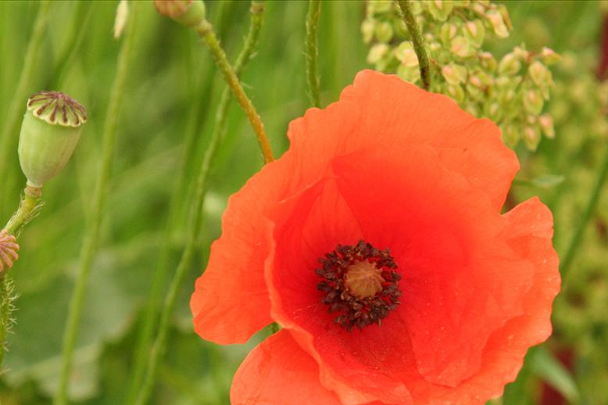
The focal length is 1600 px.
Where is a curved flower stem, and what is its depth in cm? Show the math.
Position in the image: (234, 84)
Edge pixels: (206, 19), (269, 162)
Apparent size = √((269 − 206)² + (162 − 19)²) = 156 px
Actual size ≈ 2.6 cm
Depth = focal length × actual size / apparent size = 1600 × 2.6 / 156 = 26.7 cm
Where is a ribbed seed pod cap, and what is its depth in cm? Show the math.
Position in the image: (48, 134)
Edge pixels: (32, 186), (62, 93)
Apparent size = √((62 − 32)² + (186 − 93)²) = 98 px
Actual size ≈ 1.6 cm
Depth = focal length × actual size / apparent size = 1600 × 1.6 / 98 = 26.1 cm
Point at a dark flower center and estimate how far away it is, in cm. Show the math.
Position in the image: (359, 284)
Edge pixels: (346, 245), (371, 324)
Apparent size = √((371 − 346)² + (324 − 245)²) = 83 px
Actual size ≈ 1.7 cm
Depth = focal length × actual size / apparent size = 1600 × 1.7 / 83 = 32.8 cm
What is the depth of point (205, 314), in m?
0.273
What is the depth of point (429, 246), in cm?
31.2
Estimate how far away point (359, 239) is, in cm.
32.6
